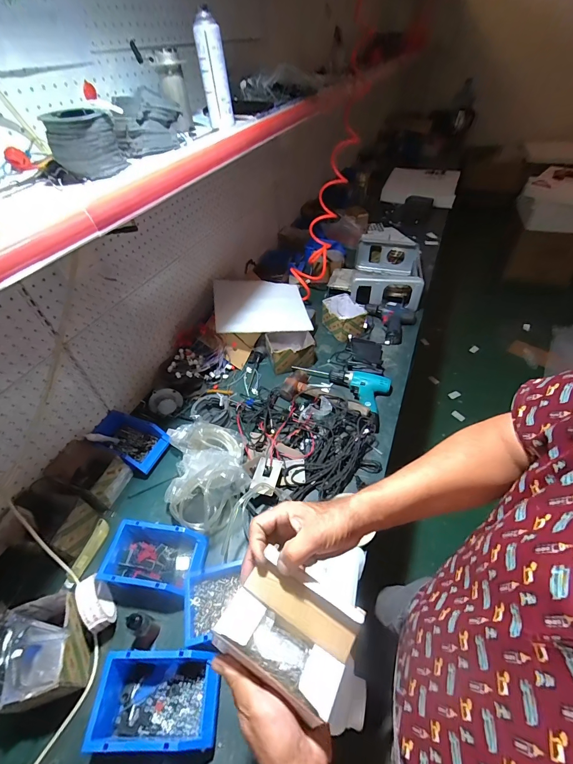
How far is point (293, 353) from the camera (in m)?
1.05
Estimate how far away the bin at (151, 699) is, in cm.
53.8
